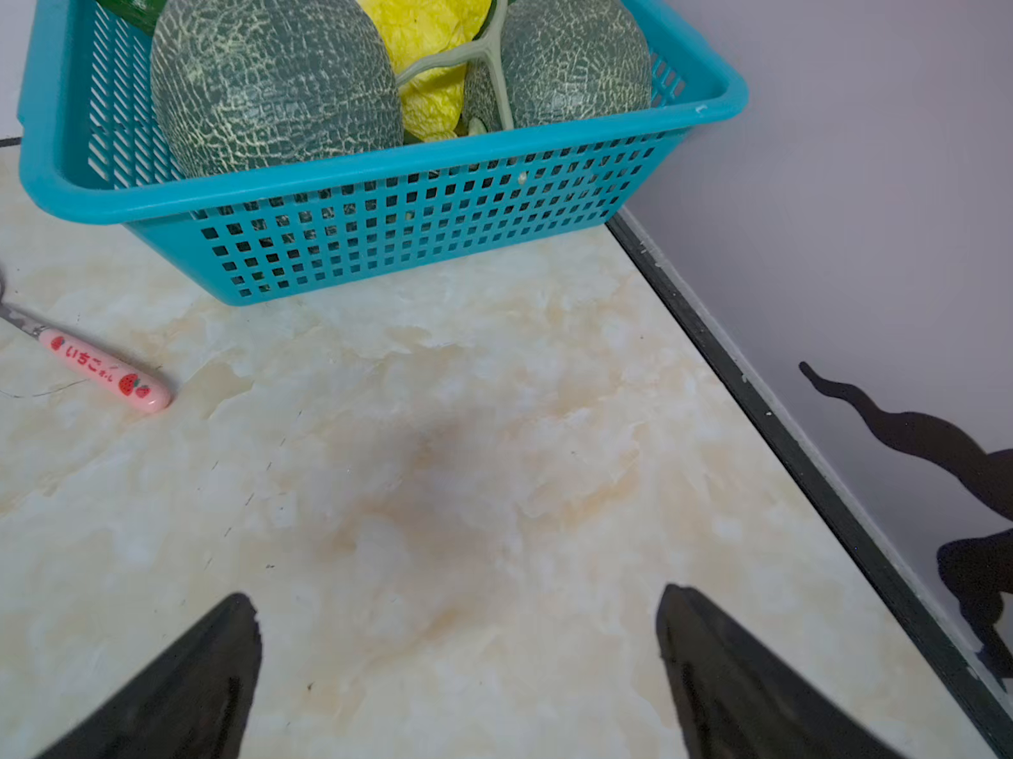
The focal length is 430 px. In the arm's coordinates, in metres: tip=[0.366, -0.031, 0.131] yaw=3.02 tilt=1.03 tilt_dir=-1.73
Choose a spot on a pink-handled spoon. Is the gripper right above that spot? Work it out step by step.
Pink-handled spoon: pixel (29, 325)
Spot straight below the gripper: (445, 640)
Gap right in the picture ≈ -0.244 m
Gap up in the picture ≈ 0.141 m
Picture right, in the arm's axes = (cos(yaw), sin(yaw)) = (cos(3.02), sin(3.02)) = (-0.993, 0.121)
Picture up, in the arm's axes = (-sin(yaw), cos(yaw)) = (-0.121, -0.993)
Move = gap right × picture right + gap up × picture up = -0.244 × (-0.993, 0.121) + 0.141 × (-0.121, -0.993) = (0.225, -0.170) m
New position = tip + move = (0.366, -0.031) + (0.225, -0.170) = (0.591, -0.201) m
Distance to move = √(0.225² + (-0.170)²) = 0.282 m
Lined up (within 0.02 m)? 0.282 ≥ 0.02, so no
